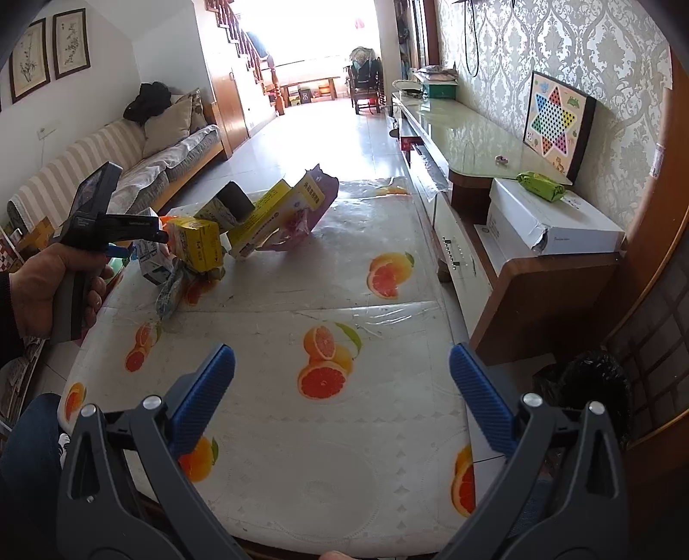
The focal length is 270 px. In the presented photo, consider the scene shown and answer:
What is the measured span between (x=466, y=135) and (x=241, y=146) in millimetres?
2387

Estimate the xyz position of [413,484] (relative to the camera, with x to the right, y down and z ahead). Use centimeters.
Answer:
(5.1, 15.7, 14.2)

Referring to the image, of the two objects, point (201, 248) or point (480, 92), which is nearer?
point (201, 248)

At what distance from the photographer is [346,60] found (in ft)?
11.42

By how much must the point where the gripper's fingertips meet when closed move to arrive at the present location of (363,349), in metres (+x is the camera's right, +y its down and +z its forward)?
(0.017, 0.035, 0.105)

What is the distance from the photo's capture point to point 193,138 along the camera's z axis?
64.29 inches

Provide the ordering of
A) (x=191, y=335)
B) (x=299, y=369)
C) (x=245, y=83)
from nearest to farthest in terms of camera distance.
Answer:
(x=299, y=369) < (x=191, y=335) < (x=245, y=83)

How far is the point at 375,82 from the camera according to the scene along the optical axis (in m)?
2.54

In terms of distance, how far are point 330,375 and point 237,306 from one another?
14.2 centimetres

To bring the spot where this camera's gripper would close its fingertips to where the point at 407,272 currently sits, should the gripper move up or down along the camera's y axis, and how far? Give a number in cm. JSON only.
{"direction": "up", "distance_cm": 3.5}

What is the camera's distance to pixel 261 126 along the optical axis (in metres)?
2.97

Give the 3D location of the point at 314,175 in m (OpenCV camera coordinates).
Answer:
(-0.039, -0.130, 0.350)

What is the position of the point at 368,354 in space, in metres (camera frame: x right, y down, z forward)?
(0.023, 0.075, 0.229)

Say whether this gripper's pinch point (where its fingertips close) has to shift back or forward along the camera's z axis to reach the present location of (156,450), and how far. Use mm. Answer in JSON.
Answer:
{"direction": "back", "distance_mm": 88}

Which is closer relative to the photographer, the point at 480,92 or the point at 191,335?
the point at 191,335

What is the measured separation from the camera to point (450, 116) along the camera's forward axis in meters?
0.99

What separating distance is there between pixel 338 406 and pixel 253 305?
0.15 metres

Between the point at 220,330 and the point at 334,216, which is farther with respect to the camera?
the point at 334,216

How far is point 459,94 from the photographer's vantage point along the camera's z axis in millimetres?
1285

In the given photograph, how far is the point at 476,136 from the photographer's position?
774mm

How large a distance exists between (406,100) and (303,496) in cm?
175.9

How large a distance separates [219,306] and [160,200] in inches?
59.16

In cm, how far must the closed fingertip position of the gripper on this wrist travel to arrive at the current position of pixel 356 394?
10.0

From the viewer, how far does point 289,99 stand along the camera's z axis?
400.9cm

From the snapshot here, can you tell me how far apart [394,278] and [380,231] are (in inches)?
3.49

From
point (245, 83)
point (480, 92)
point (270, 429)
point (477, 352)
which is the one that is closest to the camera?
point (270, 429)

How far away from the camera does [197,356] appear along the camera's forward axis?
24.5 centimetres
